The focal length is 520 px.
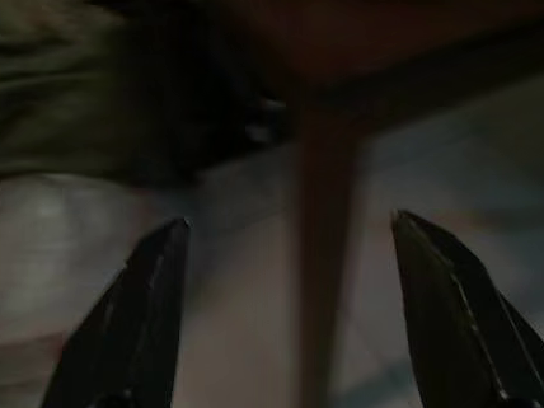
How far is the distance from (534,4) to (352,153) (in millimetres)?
146

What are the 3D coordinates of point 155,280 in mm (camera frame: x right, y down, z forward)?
(-19, 13, 87)

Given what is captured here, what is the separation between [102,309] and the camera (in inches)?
3.25

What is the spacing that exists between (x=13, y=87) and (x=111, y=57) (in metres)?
0.18

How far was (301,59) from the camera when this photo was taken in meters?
0.30

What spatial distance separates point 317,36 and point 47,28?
0.77 metres

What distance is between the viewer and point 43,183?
33.05 inches

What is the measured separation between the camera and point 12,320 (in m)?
0.74

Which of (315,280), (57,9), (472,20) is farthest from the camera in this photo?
(57,9)

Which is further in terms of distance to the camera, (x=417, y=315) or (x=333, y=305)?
(x=333, y=305)

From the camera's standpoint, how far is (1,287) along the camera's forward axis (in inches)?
29.17

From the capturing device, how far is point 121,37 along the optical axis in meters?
0.94

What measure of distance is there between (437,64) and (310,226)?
16.1 cm

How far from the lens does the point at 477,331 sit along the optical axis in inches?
3.05

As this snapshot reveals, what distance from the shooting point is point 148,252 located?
9.6 cm

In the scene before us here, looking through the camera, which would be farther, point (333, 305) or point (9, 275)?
point (9, 275)

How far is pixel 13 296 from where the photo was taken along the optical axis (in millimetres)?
739

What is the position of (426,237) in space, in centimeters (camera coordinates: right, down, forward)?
(2.9, 0.6, 10.0)

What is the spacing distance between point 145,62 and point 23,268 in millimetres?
439

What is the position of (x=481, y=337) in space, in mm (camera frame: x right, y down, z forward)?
(29, 19, 77)

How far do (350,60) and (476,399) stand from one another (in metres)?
0.25

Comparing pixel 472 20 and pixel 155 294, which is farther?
pixel 472 20

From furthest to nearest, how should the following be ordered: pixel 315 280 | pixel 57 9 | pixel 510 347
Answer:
1. pixel 57 9
2. pixel 315 280
3. pixel 510 347
